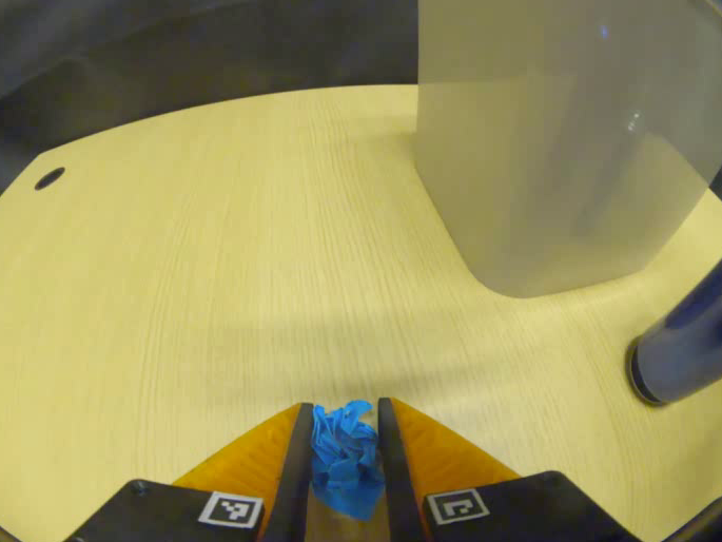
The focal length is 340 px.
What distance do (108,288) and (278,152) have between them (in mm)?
205

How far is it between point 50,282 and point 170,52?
1.207ft

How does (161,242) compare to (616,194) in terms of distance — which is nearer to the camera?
(616,194)

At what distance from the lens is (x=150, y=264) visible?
206 mm

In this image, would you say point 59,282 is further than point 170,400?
Yes

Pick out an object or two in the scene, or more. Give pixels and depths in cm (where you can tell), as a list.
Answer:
- crumpled paper (346, 460): 11.0 cm
- pop can (710, 322)
- wooden desktop (173, 295): 19.0 cm
- garbage bin (563, 105)

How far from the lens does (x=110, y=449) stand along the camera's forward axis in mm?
122

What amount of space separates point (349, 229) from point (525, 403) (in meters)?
0.167

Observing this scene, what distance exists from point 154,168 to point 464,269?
0.312 m

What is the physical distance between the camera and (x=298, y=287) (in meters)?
0.197

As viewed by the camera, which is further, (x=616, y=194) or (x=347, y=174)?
(x=347, y=174)

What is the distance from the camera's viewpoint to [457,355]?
0.558 feet

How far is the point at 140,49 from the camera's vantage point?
0.285m

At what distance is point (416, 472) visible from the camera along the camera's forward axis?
7.9cm

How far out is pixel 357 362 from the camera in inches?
6.61

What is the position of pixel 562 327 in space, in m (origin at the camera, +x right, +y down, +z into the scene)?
(0.125, 0.040, 0.180)

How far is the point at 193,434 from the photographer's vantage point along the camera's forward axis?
0.449ft

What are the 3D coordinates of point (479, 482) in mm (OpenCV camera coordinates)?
(33, 65, 70)
